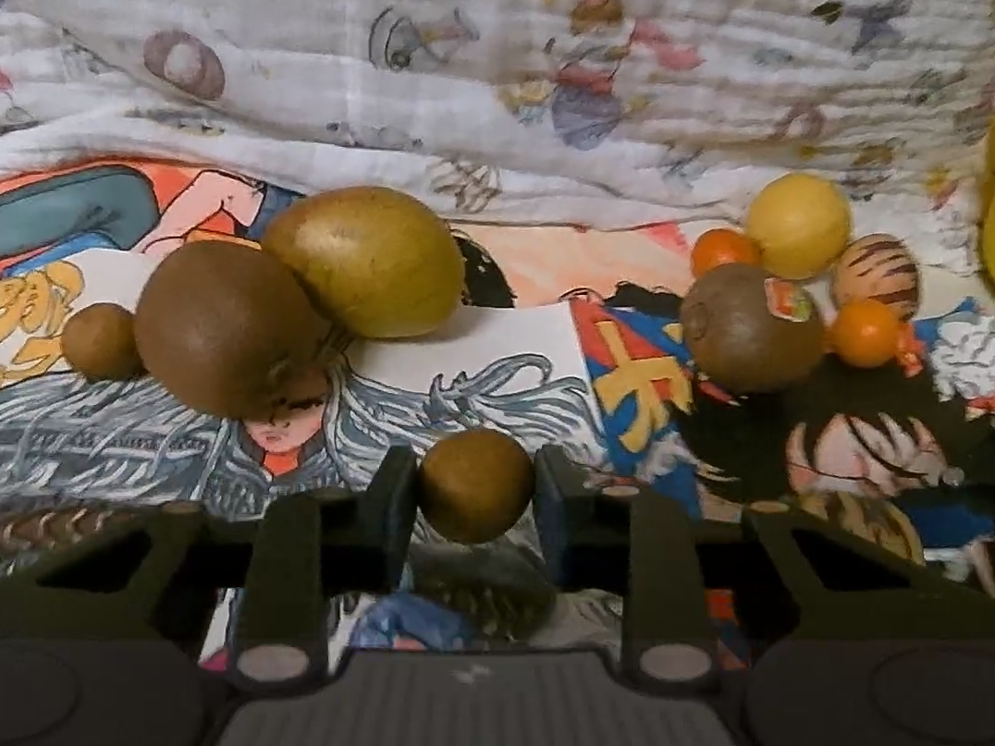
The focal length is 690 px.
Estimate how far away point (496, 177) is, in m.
0.314
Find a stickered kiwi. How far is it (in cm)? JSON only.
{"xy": [750, 327], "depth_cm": 24.6}
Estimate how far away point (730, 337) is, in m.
0.249
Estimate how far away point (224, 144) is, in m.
0.280
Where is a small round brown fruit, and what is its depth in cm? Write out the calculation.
Position in the image: (474, 482)
Endpoints: (476, 428), (476, 544)
Size in pixels = 544 − 428 = 116 px
Real size ≈ 2.5 cm
Distance = focal length × real size ÷ size in pixels = 690 × 2.5 ÷ 116 = 14.9 cm
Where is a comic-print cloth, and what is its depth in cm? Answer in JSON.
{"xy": [468, 341], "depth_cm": 26.6}
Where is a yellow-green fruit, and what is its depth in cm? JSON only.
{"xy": [366, 262], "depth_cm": 22.9}
